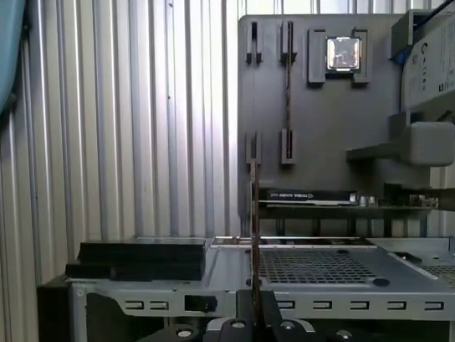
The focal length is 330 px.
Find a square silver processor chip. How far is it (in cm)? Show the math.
Location: (342, 48)
Endpoints: (343, 37), (343, 71)
Size in pixels = 71 - 37 = 34 px
True size ≈ 3.4 cm
Distance = focal length * true size / size in pixels = 330 * 3.4 / 34 = 33.0 cm
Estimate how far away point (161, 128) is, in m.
0.36
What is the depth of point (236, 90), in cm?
35.4
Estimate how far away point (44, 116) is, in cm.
36.3
